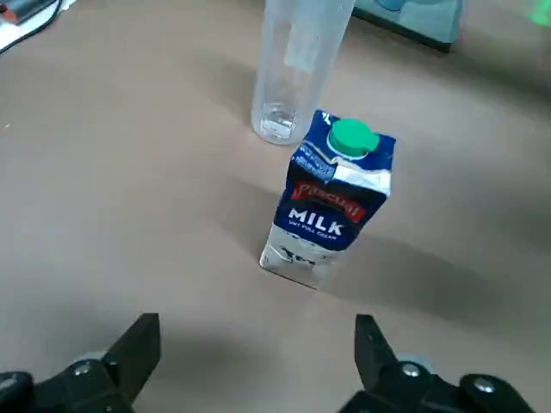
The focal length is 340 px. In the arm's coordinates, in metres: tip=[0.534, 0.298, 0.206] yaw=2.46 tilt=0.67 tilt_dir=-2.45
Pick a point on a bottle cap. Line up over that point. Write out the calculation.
Bottle cap: at (353, 139)
Going straight down, the gripper lands at: (240, 363)
Offset right in the picture ≈ 0.065 m
Offset up in the picture ≈ 0.130 m
Picture right, in the arm's axes = (cos(yaw), sin(yaw)) = (cos(2.46), sin(2.46)) = (-0.777, 0.630)
Picture up, in the arm's axes = (-sin(yaw), cos(yaw)) = (-0.630, -0.777)
Move = offset right × picture right + offset up × picture up = 0.065 × (-0.777, 0.630) + 0.130 × (-0.630, -0.777) = (-0.132, -0.060) m
Goal = tip + move = (0.534, 0.298) + (-0.132, -0.060) = (0.402, 0.238) m
Length of the move = √((-0.132)² + (-0.060)²) = 0.145 m
Lined up to begin with (within 0.02 m)? 0.145 ≥ 0.02, so no
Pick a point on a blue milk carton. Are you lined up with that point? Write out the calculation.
Blue milk carton: at (337, 185)
Going straight down, the gripper lands at: (240, 363)
Offset right in the picture ≈ 0.052 m
Offset up in the picture ≈ 0.092 m
Picture right, in the arm's axes = (cos(yaw), sin(yaw)) = (cos(2.46), sin(2.46)) = (-0.777, 0.630)
Picture up, in the arm's axes = (-sin(yaw), cos(yaw)) = (-0.630, -0.777)
Move = offset right × picture right + offset up × picture up = 0.052 × (-0.777, 0.630) + 0.092 × (-0.630, -0.777) = (-0.098, -0.039) m
Goal = tip + move = (0.534, 0.298) + (-0.098, -0.039) = (0.436, 0.259) m
Length of the move = √((-0.098)² + (-0.039)²) = 0.105 m
Lined up (within 0.02 m)? 0.105 ≥ 0.02, so no
